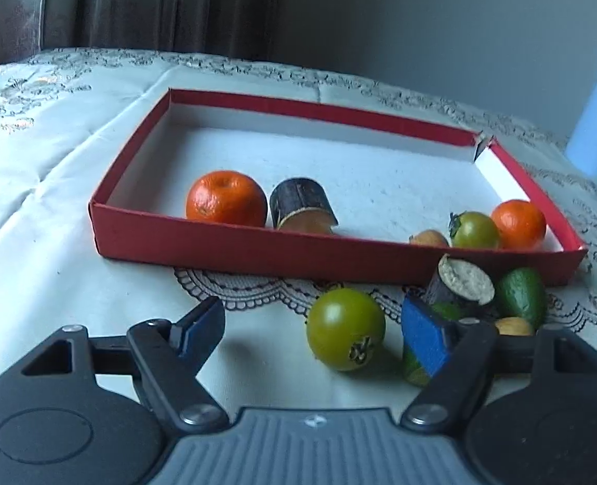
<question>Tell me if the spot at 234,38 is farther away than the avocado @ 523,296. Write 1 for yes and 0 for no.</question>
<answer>1</answer>
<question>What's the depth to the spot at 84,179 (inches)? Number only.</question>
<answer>9.6</answer>
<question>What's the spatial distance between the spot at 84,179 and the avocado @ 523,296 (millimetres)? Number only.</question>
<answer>294</answer>
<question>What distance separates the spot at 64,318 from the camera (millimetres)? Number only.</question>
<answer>155</answer>
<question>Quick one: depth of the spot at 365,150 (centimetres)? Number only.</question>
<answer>35.1</answer>
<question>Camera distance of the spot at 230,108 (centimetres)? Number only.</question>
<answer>32.9</answer>
